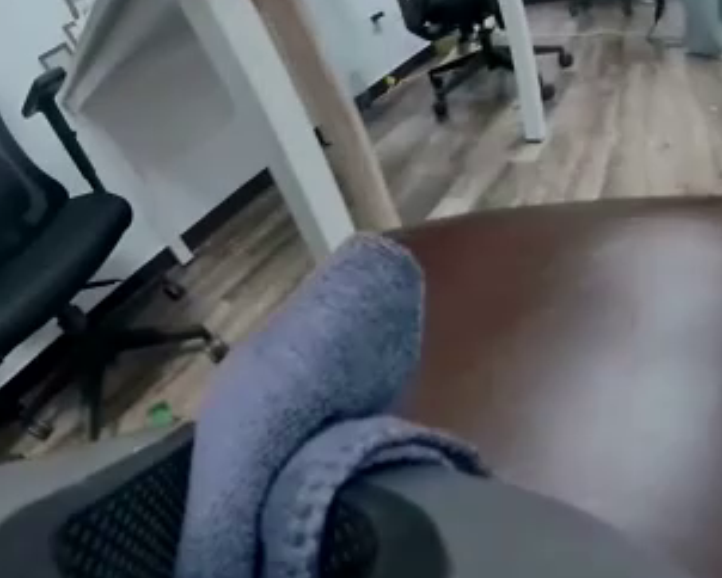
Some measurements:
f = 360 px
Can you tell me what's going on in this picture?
A bluish-grey piece of knitted fabric lies by a shiny brown surface in the foreground, with office furniture in the room behind it.
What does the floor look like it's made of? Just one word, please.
Wood
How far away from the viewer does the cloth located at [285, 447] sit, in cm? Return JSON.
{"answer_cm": 8.3}
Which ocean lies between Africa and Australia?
The Indian Ocean lies between Africa and Australia.
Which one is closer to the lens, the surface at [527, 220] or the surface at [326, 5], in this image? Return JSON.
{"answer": "surface at [527, 220]"}
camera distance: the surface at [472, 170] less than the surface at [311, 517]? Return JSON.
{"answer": false}
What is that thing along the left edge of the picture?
A black office chair
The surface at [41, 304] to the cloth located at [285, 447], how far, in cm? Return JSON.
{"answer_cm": 62.6}
